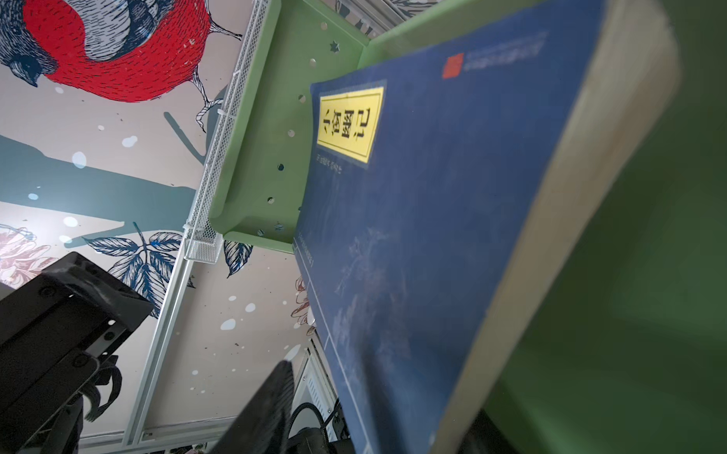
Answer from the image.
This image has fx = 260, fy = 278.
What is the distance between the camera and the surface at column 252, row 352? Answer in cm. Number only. 69.5
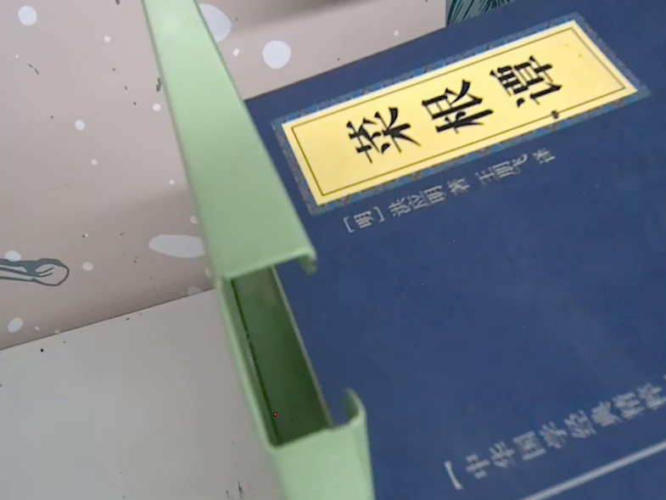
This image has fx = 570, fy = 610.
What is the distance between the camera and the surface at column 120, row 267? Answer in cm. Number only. 56.2
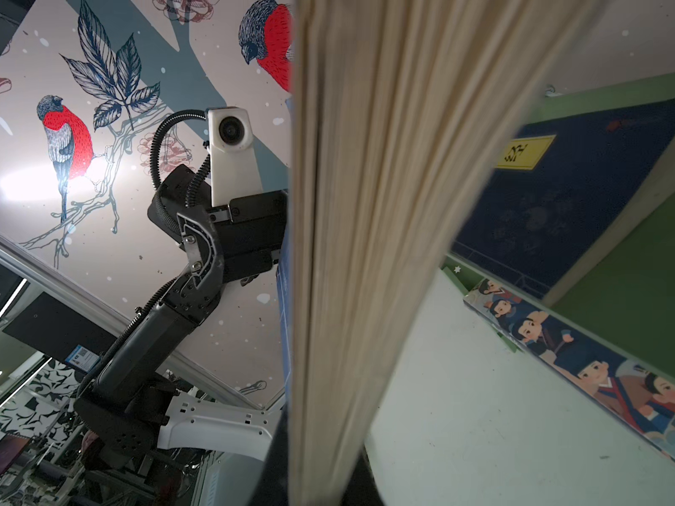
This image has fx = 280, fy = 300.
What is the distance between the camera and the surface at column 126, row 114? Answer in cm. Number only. 56.1
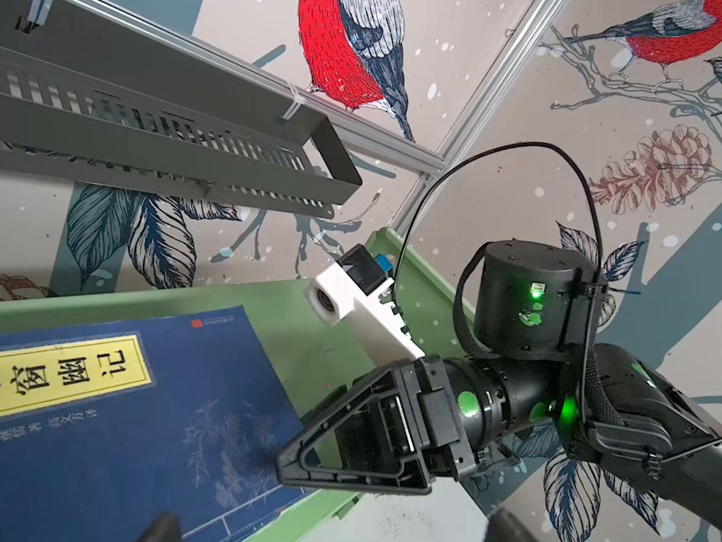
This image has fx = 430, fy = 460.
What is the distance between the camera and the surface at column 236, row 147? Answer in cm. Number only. 49.7
